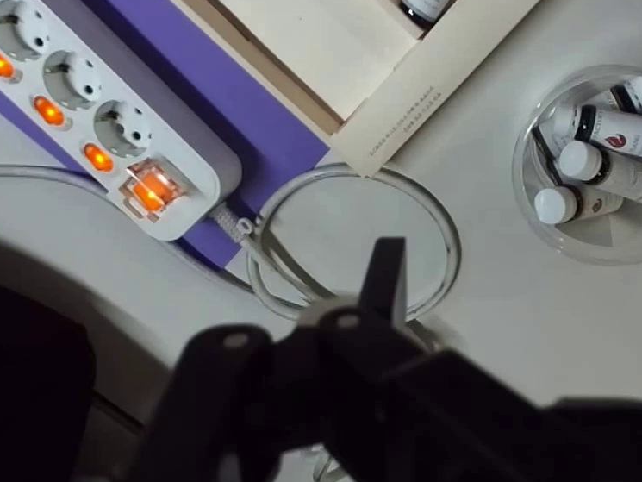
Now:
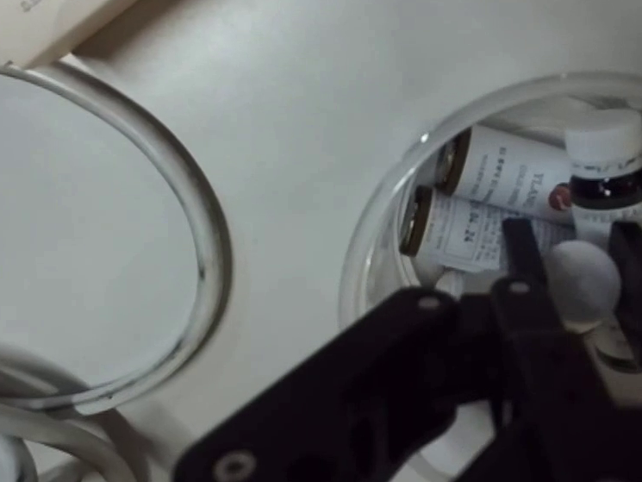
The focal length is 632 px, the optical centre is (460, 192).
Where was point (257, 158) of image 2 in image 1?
[465, 193]
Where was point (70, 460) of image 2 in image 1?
hidden
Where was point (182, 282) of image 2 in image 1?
[439, 255]
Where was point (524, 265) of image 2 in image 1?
on the gripper
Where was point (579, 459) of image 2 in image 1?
on the gripper
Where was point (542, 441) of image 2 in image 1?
on the gripper
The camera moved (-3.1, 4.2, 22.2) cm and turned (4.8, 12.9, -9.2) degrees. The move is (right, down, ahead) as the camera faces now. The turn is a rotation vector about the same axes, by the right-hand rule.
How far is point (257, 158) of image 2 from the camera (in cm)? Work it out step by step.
Match in image 1: (465, 193)
Lens distortion: small
Without the rotation = (465, 193) rotated by (-4.8, -12.9, 9.2) degrees = (316, 236)
Disparity in y = 236 − 158 = 78 px
Pixels from centre = 236 − 192 = 44 px
Depth = (focal length × move down − pixels from centre × move ahead) ÷ disparity = (632 × 4.2 − 44 × 22.2) ÷ 78 = (2654.4 − 976.8) ÷ 78 = 1677.6 ÷ 78 = 21.5 cm
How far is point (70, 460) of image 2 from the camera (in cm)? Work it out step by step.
Match in image 1: hidden, so can't triangulate
Estimated depth ≈ 23.0 cm
